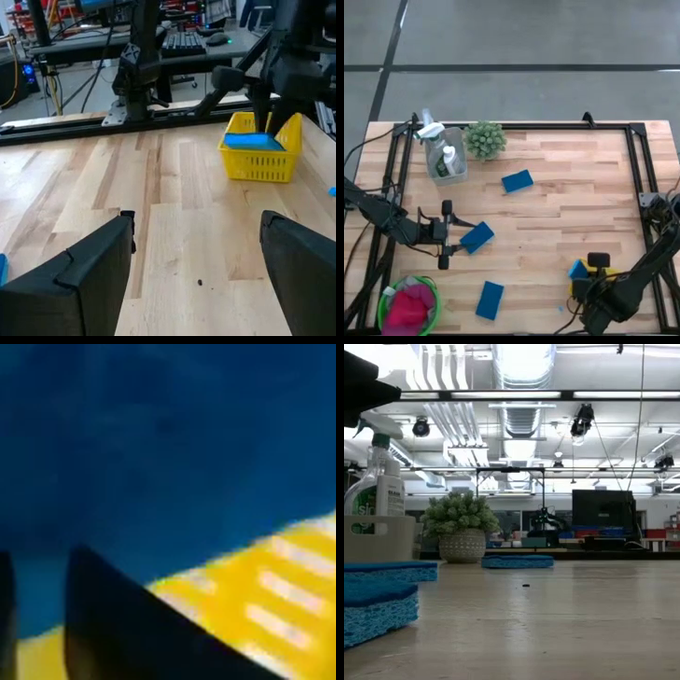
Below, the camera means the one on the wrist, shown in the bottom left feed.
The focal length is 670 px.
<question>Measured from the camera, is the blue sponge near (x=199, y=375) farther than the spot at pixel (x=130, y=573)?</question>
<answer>no</answer>
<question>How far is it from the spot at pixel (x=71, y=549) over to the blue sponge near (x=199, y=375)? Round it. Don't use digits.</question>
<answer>four centimetres</answer>
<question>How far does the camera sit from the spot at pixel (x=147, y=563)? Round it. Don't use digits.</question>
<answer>eleven centimetres</answer>
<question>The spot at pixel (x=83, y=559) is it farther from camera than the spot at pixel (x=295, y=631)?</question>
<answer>no</answer>
